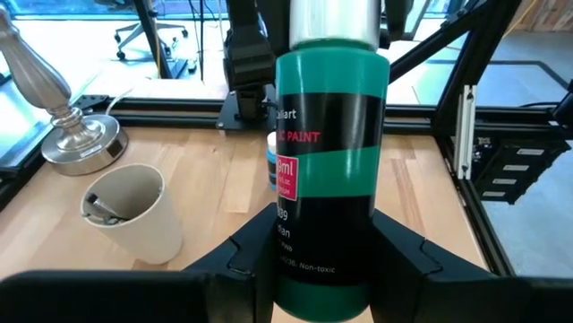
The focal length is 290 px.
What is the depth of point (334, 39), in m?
0.07
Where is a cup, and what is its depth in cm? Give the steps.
Location: (130, 187)
Edge pixels: (98, 179), (182, 239)
Apparent size = √((182 - 98)² + (239 - 179)²) = 103 px
True size ≈ 12.5 cm
Depth = focal length · true size / apparent size = 290 · 12.5 / 103 = 35.2 cm
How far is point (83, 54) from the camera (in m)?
2.62
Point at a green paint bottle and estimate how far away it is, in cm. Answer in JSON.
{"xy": [333, 72], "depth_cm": 7.3}
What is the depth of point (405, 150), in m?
0.53
